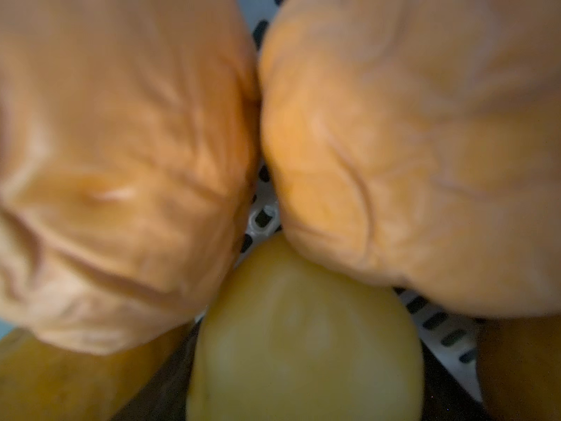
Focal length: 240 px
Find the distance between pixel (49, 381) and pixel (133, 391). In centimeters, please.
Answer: About 1.8 cm
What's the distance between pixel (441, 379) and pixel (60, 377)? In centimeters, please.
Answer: About 9.7 cm
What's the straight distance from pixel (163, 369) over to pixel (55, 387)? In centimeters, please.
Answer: About 2.2 cm
